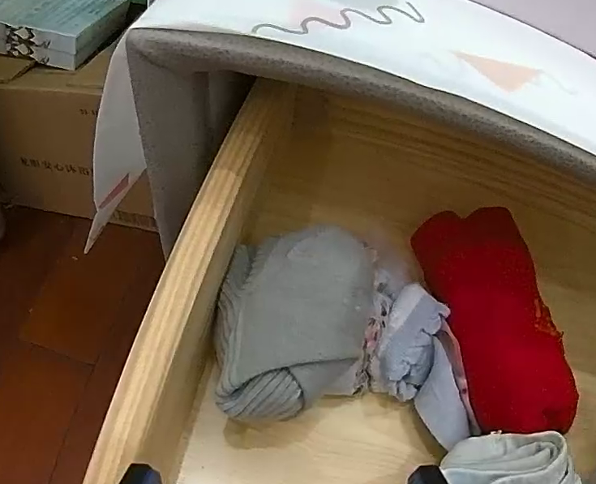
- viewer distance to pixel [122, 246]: 63.1 cm.
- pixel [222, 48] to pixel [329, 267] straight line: 9.1 cm.
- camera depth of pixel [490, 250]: 24.0 cm.
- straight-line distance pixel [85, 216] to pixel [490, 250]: 55.3 cm.
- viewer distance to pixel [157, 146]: 20.7 cm.
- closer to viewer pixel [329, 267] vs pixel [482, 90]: Pixel [482, 90].
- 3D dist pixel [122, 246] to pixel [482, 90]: 56.2 cm.
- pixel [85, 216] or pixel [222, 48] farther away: Pixel [85, 216].
